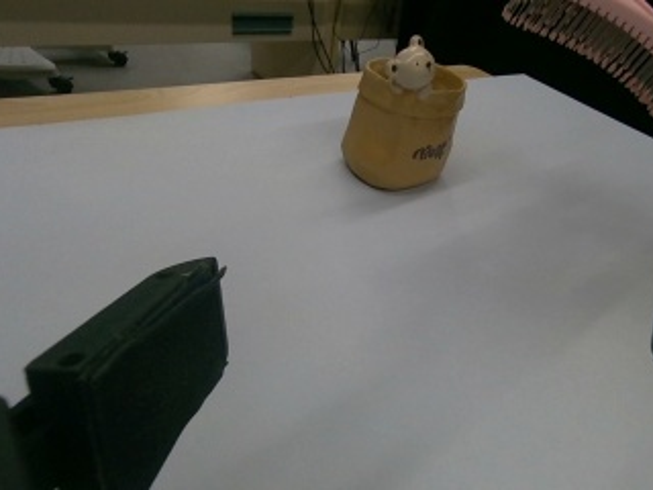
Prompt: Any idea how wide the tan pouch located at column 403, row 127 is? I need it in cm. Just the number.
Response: 7.4

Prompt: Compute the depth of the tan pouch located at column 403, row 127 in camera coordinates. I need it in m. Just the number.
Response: 0.302

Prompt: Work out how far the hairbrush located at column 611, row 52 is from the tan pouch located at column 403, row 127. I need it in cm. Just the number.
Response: 13.0

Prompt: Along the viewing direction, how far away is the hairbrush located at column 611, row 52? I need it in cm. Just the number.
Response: 23.5

